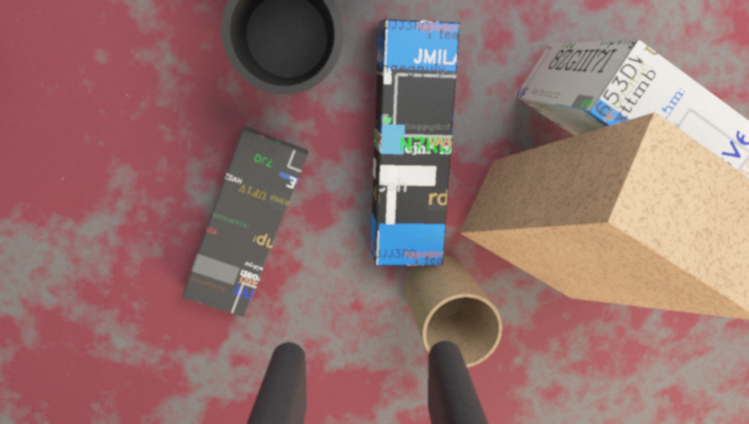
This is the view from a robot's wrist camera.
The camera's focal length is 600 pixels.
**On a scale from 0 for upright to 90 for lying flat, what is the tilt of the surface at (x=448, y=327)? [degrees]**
~1°

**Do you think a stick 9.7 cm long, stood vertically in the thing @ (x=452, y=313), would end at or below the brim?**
nope

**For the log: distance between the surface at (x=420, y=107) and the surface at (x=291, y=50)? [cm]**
~7.3 cm

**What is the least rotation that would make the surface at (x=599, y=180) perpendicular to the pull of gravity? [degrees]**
~90°

